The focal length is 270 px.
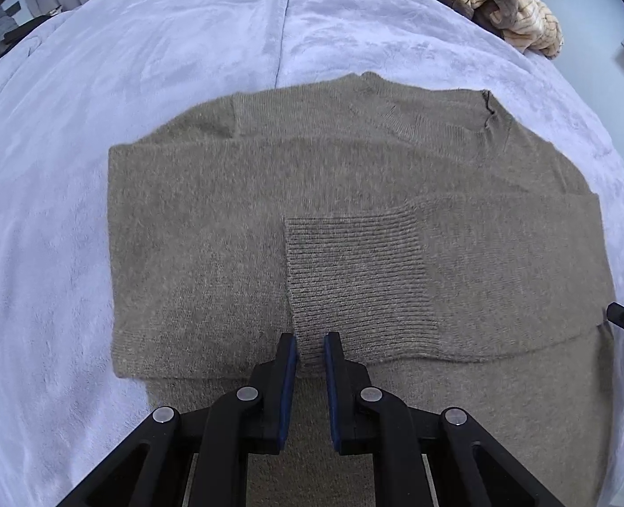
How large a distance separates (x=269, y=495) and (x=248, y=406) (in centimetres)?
8.7

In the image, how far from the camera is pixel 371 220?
0.490 feet

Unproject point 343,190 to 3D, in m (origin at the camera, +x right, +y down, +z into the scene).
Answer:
(0.018, -0.036, 0.154)

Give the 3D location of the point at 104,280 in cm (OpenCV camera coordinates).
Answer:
(-12.1, 1.4, 12.6)

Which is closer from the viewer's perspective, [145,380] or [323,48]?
[145,380]

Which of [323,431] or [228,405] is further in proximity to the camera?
[323,431]

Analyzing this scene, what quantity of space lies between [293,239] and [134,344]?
0.335ft

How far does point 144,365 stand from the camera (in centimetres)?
11.2

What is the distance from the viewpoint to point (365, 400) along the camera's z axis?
0.073m

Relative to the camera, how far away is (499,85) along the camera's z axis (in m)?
0.221

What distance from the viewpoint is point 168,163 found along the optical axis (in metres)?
0.152

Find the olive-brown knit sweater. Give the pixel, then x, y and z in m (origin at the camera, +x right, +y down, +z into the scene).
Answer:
(202,243), at (-0.058, -0.006, 0.138)

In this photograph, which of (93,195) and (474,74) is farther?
(474,74)

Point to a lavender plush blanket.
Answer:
[43, 234]

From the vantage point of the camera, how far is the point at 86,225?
0.135 meters

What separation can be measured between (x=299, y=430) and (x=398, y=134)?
0.195 meters

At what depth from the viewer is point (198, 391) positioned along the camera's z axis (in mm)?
116

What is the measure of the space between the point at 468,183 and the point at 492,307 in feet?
0.288

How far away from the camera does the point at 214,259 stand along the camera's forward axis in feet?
0.443
